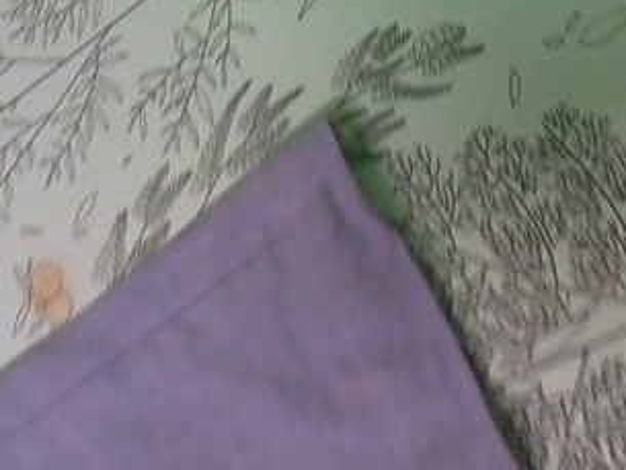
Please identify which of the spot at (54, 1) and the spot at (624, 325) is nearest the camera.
Looks like the spot at (624, 325).
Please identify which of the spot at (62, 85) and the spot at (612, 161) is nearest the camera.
Looks like the spot at (612, 161).
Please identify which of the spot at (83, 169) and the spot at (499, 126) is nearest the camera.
Looks like the spot at (499, 126).
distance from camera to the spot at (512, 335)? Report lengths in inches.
6.1in or so.
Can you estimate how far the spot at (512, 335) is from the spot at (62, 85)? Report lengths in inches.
Best guess: 5.2in.
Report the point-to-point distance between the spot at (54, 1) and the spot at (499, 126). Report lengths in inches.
Looks like 4.9in.
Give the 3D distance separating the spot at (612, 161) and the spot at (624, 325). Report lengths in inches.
roughly 1.2in
